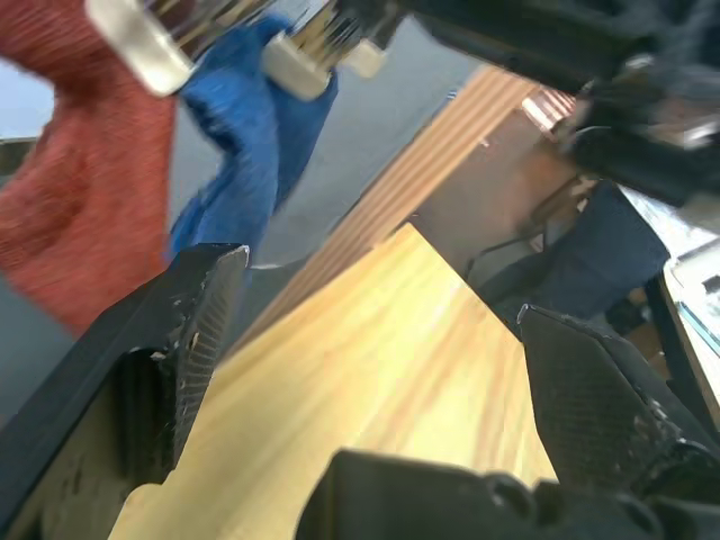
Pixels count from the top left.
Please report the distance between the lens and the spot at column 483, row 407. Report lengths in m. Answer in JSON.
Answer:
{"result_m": 0.408}
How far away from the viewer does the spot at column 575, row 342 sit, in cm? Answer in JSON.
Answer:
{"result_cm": 8.3}
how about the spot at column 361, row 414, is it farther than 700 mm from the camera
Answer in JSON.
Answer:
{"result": false}
